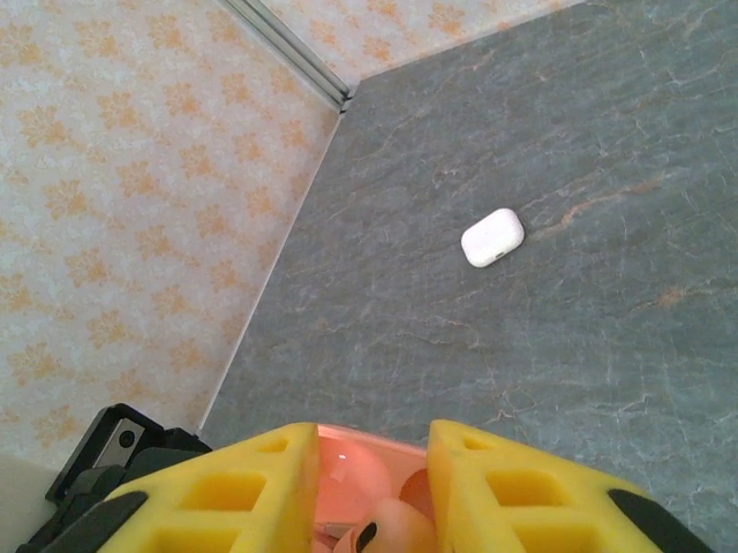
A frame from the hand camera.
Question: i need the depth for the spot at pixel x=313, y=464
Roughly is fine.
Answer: About 8 cm

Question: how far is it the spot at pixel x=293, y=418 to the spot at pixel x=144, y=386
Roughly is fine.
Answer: About 30 cm

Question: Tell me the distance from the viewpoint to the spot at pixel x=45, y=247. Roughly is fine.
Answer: About 59 cm

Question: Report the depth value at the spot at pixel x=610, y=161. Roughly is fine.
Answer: About 39 cm

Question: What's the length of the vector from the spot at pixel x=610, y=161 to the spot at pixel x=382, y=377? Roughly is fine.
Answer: About 30 cm

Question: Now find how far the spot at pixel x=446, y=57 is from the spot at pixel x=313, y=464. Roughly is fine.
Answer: About 67 cm

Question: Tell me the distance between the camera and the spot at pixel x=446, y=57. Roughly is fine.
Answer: About 64 cm

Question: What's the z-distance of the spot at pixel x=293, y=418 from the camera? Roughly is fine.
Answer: About 53 cm

